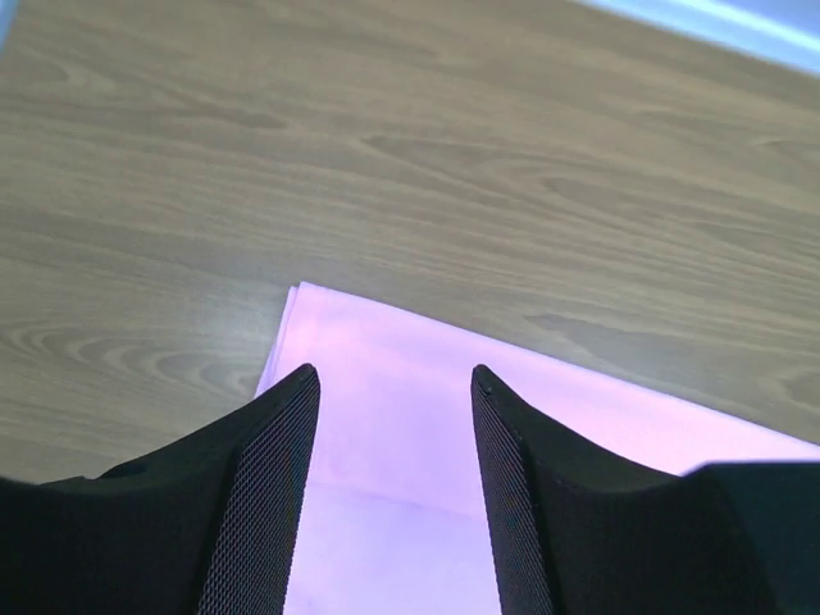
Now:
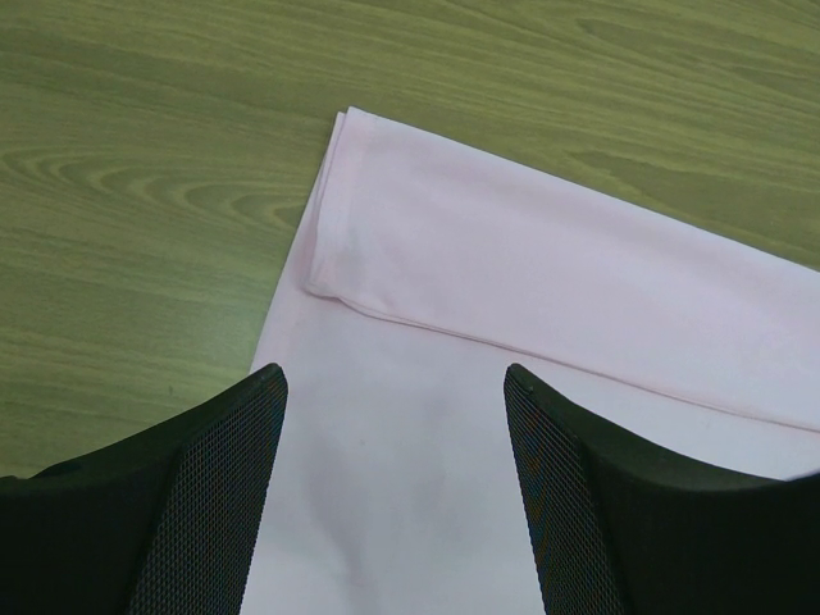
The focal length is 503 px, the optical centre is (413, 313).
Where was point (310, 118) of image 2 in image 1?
[274, 286]
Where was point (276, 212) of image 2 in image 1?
[239, 380]
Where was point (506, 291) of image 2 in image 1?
[454, 456]
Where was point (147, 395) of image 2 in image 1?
hidden
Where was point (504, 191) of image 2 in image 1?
[458, 357]
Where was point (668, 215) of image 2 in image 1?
[618, 377]
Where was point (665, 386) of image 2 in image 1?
hidden
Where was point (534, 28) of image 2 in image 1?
[498, 188]
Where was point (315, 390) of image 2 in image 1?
hidden
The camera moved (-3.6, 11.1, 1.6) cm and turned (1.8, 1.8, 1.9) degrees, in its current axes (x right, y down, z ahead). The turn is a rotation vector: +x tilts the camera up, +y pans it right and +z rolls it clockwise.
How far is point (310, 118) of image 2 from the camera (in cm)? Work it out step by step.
Same point in image 1: (274, 286)
Lens distortion: small
With the camera's turn undone = (274, 286) rotated by (-1.8, -1.8, -1.9) degrees = (256, 307)
Disparity in y = 307 − 118 = 189 px
Pixels from centre = 307 − 313 = -6 px
Depth = (focal length × move down − pixels from centre × move ahead) / disparity = (503 × 11.1 − (-6) × 1.6) / 189 = (5583.3 − (-9.6)) / 189 = 5592.9 / 189 = 29.6 cm
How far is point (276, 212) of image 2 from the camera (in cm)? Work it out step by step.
Same point in image 1: (239, 380)
Lens distortion: small
With the camera's turn undone = (239, 380) rotated by (-1.8, -1.8, -1.9) degrees = (223, 403)
Disparity in y = 403 − 212 = 191 px
Pixels from centre = 403 − 313 = 90 px
Depth = (focal length × move down − pixels from centre × move ahead) / disparity = (503 × 11.1 − 90 × 1.6) / 191 = (5583.3 − 144) / 191 = 5439.3 / 191 = 28.5 cm
